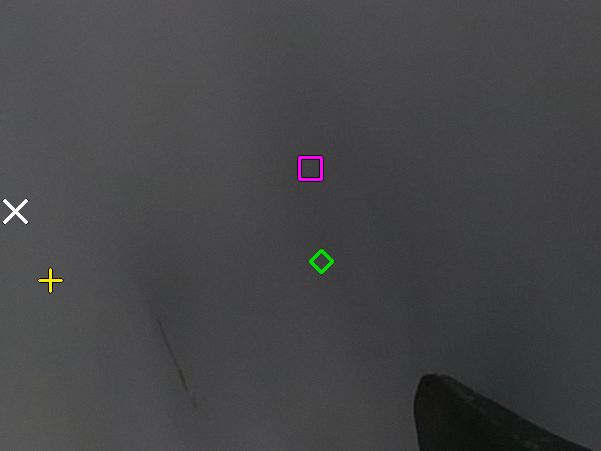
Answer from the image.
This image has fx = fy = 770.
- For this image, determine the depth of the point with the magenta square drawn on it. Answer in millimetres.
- Approx. 171 mm
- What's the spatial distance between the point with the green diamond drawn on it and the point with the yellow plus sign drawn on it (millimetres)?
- Approx. 98 mm
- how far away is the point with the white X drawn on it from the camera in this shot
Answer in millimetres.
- Approx. 233 mm
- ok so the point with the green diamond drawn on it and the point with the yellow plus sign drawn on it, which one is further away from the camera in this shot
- The point with the yellow plus sign drawn on it
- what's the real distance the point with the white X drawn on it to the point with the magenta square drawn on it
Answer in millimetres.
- Approx. 110 mm
